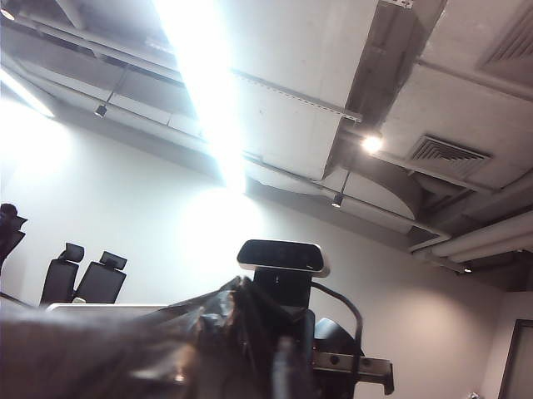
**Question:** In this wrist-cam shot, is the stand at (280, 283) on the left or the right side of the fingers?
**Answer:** right

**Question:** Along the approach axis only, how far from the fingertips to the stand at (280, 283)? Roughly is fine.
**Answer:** 171 mm

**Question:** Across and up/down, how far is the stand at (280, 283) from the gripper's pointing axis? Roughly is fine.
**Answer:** right by 13 mm and down by 129 mm

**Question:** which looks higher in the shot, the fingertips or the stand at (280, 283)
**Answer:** the stand at (280, 283)

